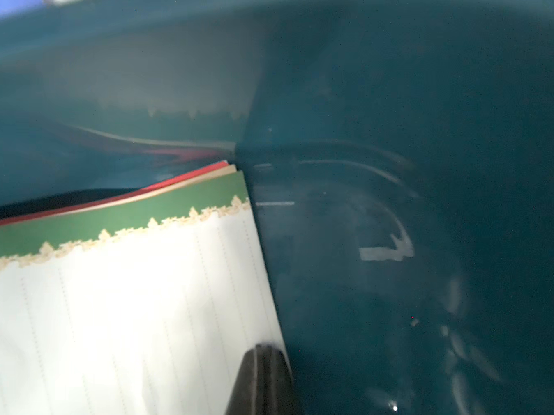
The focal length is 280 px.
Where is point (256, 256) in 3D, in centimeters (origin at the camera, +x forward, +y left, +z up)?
(9.4, 0.7, -1.6)

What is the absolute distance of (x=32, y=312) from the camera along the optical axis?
0.093 metres

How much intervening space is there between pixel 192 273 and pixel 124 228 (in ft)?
0.093

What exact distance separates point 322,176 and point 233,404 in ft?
0.213

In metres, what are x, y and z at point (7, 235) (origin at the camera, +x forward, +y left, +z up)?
(0.093, 0.094, -0.009)

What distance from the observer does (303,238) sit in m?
0.092

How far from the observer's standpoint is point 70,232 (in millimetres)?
94

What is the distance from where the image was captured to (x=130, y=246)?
0.095 metres

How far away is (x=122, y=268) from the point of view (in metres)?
0.095

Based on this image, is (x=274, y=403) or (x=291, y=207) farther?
(x=291, y=207)

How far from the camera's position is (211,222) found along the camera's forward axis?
0.095 metres

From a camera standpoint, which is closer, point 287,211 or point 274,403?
point 274,403

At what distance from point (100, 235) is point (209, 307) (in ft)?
0.148

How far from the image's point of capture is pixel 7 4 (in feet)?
0.340

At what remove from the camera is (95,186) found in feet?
0.318

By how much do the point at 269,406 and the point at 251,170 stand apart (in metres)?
0.064

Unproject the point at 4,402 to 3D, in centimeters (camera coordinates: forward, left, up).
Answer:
(8.8, 9.1, -6.1)

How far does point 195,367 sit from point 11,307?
0.067 meters

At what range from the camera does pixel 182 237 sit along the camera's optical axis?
3.72 inches

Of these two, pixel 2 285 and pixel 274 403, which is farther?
pixel 2 285

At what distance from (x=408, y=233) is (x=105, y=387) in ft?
0.372
